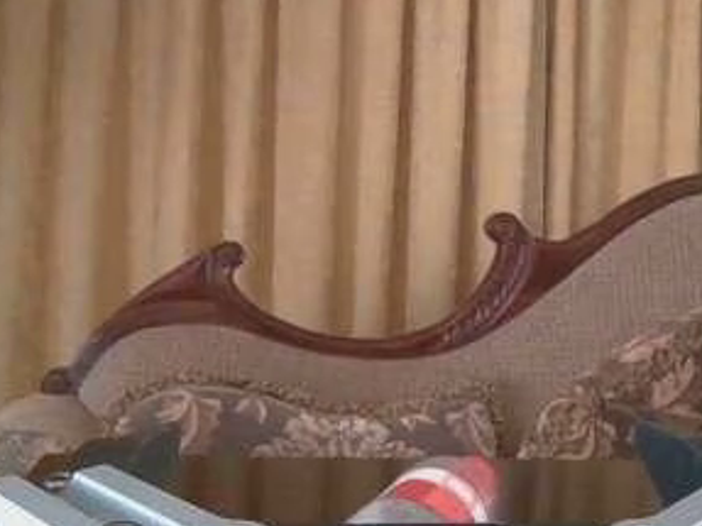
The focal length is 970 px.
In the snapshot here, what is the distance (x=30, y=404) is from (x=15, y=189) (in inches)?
30.18

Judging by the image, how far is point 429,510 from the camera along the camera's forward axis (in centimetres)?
47.5

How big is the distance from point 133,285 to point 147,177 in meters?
0.272

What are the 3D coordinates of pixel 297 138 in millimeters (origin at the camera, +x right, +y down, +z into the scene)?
(-136, -317, 2432)

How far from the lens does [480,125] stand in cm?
244.7

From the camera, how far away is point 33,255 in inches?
95.04

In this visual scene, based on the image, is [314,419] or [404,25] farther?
[404,25]

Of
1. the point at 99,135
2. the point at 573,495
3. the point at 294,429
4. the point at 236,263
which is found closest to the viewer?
the point at 573,495

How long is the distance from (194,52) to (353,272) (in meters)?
0.685

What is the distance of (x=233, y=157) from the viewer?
2430mm

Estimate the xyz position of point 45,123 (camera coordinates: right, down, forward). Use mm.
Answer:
(-755, -347, 2377)

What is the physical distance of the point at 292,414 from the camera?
5.625ft

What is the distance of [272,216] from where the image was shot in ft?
8.037

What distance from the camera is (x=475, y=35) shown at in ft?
7.991

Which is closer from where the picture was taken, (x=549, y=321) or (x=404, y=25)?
(x=549, y=321)

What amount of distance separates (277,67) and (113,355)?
90.9cm

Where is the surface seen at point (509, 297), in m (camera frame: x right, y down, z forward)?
(0.327, 0.068, 1.988)

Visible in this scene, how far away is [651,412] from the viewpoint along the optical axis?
1.704 metres

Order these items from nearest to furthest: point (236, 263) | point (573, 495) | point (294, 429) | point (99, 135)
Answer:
1. point (573, 495)
2. point (294, 429)
3. point (236, 263)
4. point (99, 135)

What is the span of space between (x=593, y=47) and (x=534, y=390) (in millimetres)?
1067

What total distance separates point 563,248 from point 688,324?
1.091ft

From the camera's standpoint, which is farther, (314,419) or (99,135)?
(99,135)

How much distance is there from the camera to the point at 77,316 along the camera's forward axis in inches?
95.75
